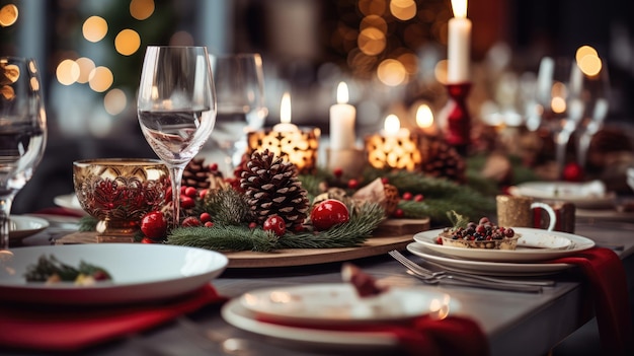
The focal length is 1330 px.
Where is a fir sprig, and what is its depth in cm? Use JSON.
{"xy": [285, 241], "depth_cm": 168.8}
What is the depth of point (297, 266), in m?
1.67
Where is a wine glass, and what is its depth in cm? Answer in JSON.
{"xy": [175, 109], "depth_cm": 164.0}
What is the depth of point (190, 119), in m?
1.65
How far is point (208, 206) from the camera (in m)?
1.79
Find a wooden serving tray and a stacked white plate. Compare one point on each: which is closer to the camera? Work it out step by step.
Wooden serving tray: at (304, 258), depth ≈ 163.5 cm
Stacked white plate: at (331, 313), depth ≈ 128.6 cm
Comparison: 128.6 < 163.5
Closer: stacked white plate
